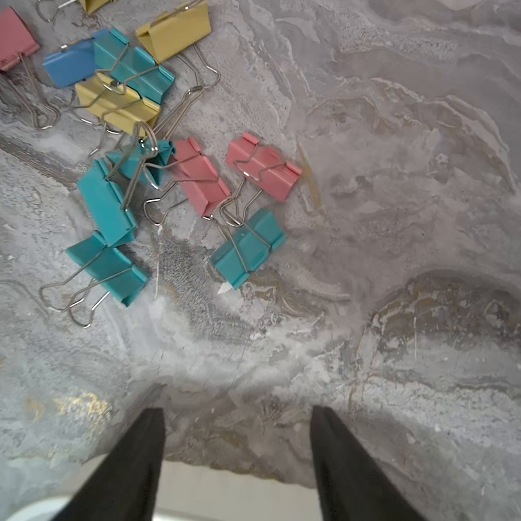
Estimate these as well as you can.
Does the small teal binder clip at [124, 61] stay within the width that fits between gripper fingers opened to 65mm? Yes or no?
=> yes
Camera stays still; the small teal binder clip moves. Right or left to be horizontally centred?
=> right
